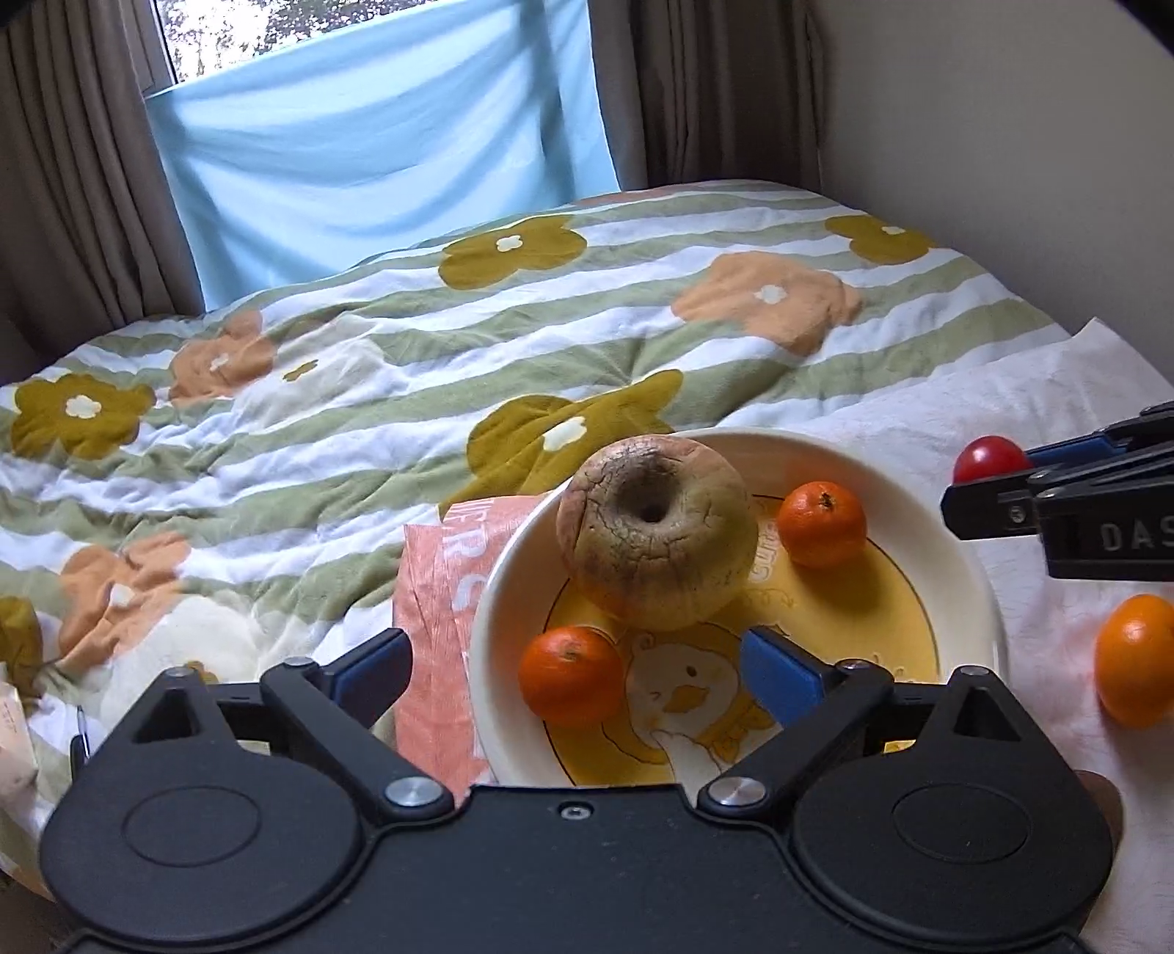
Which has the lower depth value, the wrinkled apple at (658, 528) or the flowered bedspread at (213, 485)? the wrinkled apple
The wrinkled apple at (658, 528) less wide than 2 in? no
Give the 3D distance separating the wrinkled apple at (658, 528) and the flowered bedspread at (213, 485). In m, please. 0.714 m
